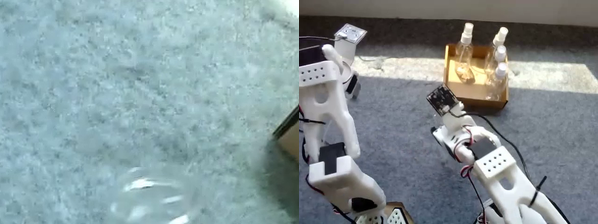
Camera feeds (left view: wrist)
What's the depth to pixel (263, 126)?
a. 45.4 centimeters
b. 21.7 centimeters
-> b
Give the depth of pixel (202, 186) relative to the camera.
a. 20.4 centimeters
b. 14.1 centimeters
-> a
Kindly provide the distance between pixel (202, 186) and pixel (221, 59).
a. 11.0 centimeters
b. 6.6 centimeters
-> b
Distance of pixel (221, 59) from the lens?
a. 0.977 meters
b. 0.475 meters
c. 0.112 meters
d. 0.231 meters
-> d
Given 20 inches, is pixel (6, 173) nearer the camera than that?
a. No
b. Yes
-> b
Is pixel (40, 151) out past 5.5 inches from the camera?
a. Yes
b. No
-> a
